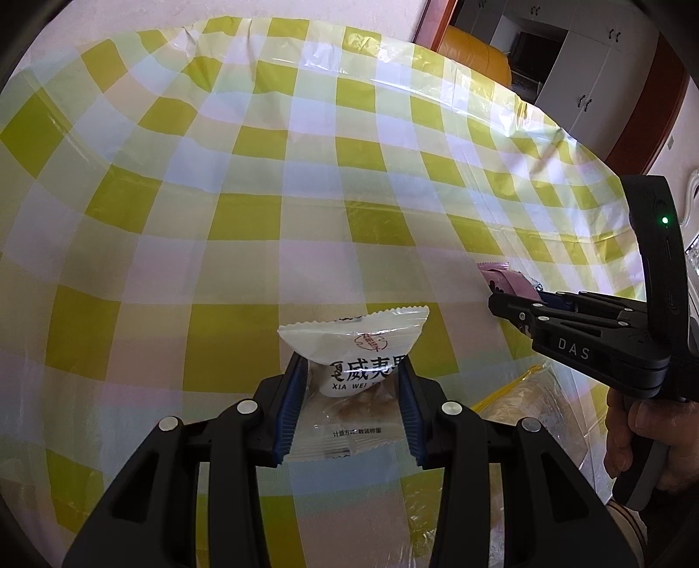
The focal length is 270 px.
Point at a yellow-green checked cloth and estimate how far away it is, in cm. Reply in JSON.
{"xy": [205, 186], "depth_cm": 19.9}
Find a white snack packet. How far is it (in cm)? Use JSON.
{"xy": [360, 350], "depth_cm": 9.8}
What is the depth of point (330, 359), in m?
0.096
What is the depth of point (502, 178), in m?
0.345
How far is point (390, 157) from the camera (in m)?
0.292
